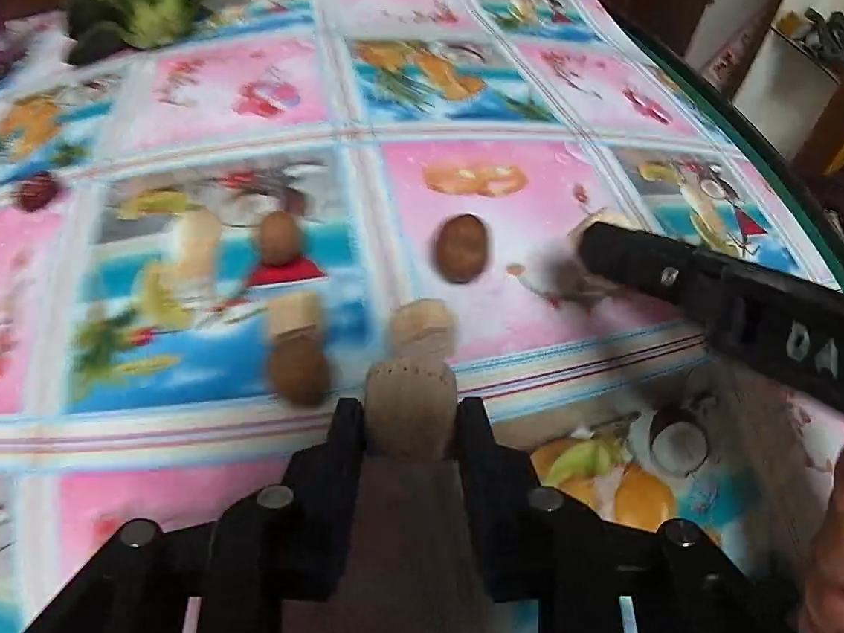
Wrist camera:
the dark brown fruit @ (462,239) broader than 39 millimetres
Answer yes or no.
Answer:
no
